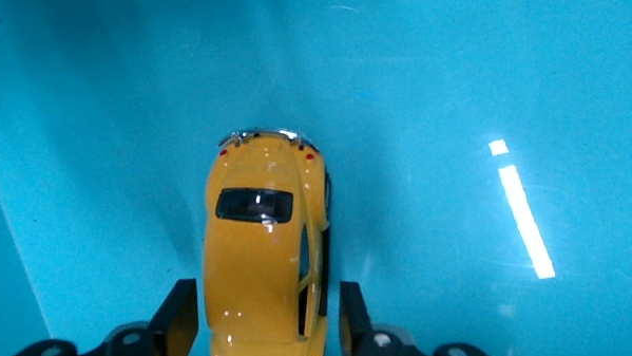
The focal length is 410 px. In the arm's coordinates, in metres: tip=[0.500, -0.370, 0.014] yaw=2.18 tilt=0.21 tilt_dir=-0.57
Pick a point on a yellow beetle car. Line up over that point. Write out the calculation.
Yellow beetle car: at (269, 188)
Where the gripper would land: (270, 302)
Offset right in the picture ≈ 0.005 m
Offset up in the picture ≈ 0.053 m
Picture right, in the arm's axes = (cos(yaw), sin(yaw)) = (cos(2.18), sin(2.18)) = (-0.572, 0.820)
Picture up, in the arm's axes = (-sin(yaw), cos(yaw)) = (-0.820, -0.572)
Move = offset right * picture right + offset up * picture up = 0.005 * (-0.572, 0.820) + 0.053 * (-0.820, -0.572) = (-0.046, -0.026) m
Goal = tip + move = (0.500, -0.370) + (-0.046, -0.026) = (0.454, -0.396) m
Distance to move = sqrt((-0.046)^2 + (-0.026)^2) = 0.053 m
Already lined up (within 0.02 m)? 0.053 >= 0.02, so no
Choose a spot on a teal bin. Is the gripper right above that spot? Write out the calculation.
Teal bin: at (443, 41)
Where the gripper would land: (270, 302)
Offset right in the picture ≈ 0.063 m
Offset up in the picture ≈ 0.101 m
Picture right, in the arm's axes = (cos(yaw), sin(yaw)) = (cos(2.18), sin(2.18)) = (-0.572, 0.820)
Picture up, in the arm's axes = (-sin(yaw), cos(yaw)) = (-0.820, -0.572)
Move = offset right * picture right + offset up * picture up = 0.063 * (-0.572, 0.820) + 0.101 * (-0.820, -0.572) = (-0.119, -0.006) m
Goal = tip + move = (0.500, -0.370) + (-0.119, -0.006) = (0.381, -0.376) m
Distance to move = sqrt((-0.119)^2 + (-0.006)^2) = 0.119 m
Lined up (within 0.02 m)? 0.119 >= 0.02, so no
